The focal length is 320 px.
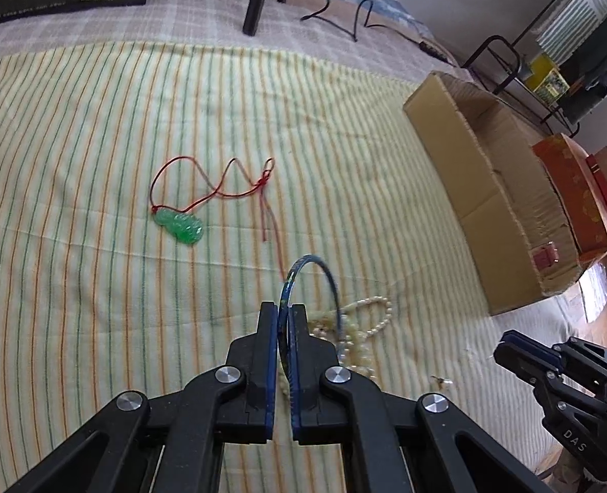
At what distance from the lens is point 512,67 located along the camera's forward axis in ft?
4.412

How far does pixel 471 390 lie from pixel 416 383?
0.214 ft

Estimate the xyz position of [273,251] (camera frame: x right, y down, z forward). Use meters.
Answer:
(-0.018, 0.003, 0.190)

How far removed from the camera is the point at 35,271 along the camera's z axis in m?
0.124

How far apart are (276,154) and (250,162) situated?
23 mm

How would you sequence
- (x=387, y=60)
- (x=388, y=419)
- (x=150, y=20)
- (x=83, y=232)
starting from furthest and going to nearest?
(x=387, y=60), (x=150, y=20), (x=83, y=232), (x=388, y=419)

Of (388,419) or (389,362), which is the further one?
(389,362)

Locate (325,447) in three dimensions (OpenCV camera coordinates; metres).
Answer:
(0.015, 0.117, 0.156)

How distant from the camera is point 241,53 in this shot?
0.254 m

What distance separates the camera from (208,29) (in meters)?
0.260

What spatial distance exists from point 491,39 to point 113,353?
220.1 centimetres

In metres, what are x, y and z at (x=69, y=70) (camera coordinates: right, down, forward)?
(-0.189, -0.144, 0.173)

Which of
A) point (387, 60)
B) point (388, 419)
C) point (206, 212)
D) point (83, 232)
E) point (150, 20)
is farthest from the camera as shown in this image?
point (387, 60)

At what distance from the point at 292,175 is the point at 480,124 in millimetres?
338

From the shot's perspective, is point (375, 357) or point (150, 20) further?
point (150, 20)

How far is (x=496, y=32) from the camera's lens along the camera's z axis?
1498 millimetres

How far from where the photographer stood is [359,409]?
0.220ft

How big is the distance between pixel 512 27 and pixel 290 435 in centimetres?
255.2

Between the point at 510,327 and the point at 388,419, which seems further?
the point at 510,327

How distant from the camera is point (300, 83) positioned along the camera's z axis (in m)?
0.267

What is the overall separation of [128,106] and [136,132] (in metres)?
0.027

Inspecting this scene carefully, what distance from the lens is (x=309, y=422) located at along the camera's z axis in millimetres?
67

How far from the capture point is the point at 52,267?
130mm
